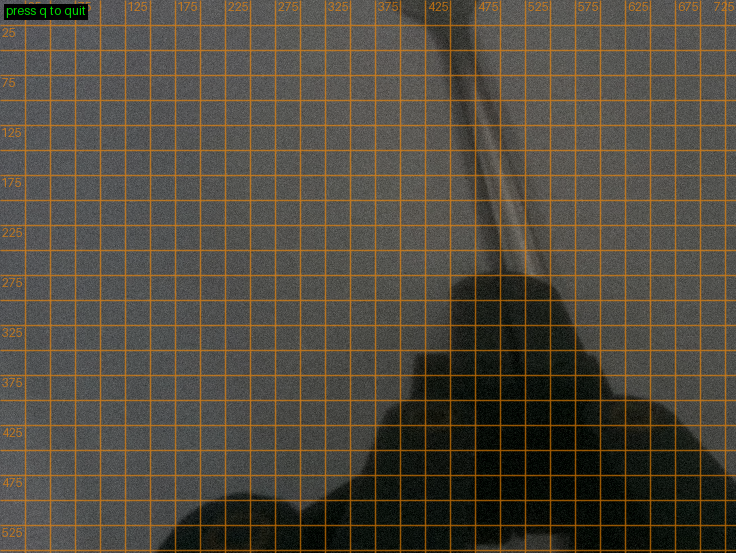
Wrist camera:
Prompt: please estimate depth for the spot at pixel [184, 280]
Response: 125 millimeters.

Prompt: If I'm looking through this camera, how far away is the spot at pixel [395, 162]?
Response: 119 millimeters.

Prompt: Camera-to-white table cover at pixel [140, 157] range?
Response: 129 millimeters.

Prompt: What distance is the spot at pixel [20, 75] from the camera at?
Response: 136 millimeters.

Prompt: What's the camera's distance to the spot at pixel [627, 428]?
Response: 66 millimeters.

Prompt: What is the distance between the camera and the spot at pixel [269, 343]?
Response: 120 millimeters.

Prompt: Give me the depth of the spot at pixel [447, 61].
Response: 120 millimeters.

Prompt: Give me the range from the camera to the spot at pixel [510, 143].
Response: 116 millimeters.

